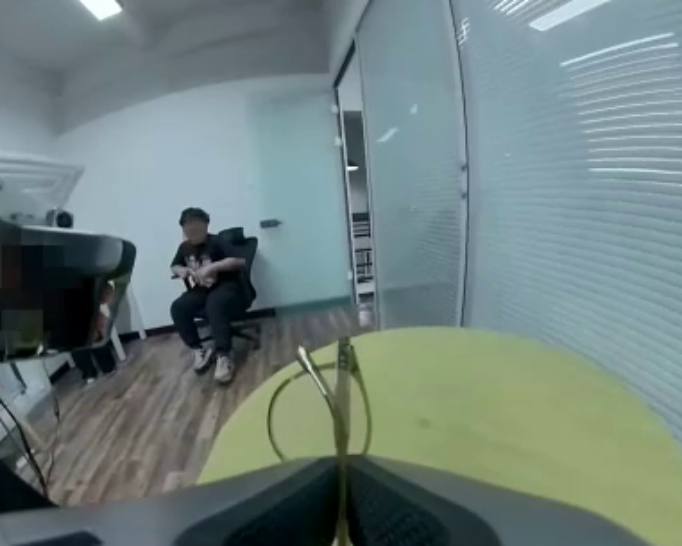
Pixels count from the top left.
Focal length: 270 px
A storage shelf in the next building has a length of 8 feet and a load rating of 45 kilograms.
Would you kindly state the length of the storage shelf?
8 feet
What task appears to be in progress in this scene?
The gripper appears to be handling a thin, looped object at the green table while a person sits nearby.
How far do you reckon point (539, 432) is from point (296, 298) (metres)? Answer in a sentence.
The distance from point (539, 432) to point (296, 298) is 2.54 m.
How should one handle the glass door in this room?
Move it slowly and avoid striking it.
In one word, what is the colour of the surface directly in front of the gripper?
Green
